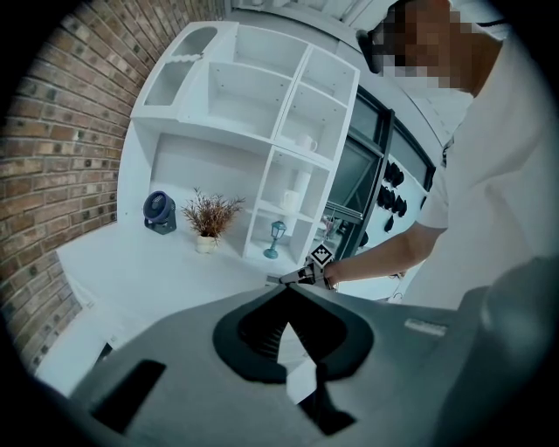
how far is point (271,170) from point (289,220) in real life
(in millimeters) 333
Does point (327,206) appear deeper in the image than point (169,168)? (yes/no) Yes
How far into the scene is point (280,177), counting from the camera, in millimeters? 797
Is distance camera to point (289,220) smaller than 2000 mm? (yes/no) Yes
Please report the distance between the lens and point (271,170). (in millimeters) 769
